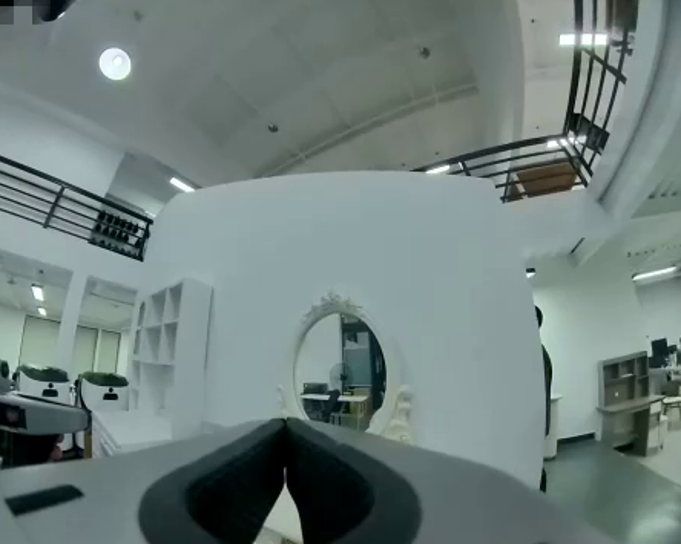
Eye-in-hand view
<question>how far is point (282, 347) from point (229, 298) in real life
In centimeters, please. Reply in plain English.</question>
<answer>Roughly 62 cm in a straight line.</answer>
<question>How far from the camera would you say point (381, 127) is? In centimeters, please. Reply in plain English.</question>
<answer>The depth is 478 cm.</answer>
<question>Camera-to-point (92, 201) range? In centimeters, please. Reply in plain English.</question>
<answer>Depth: 228 cm.</answer>
<question>Between point (293, 342) and point (229, 298), what's closest to the camera? Reply in plain English.</question>
<answer>Point (293, 342).</answer>
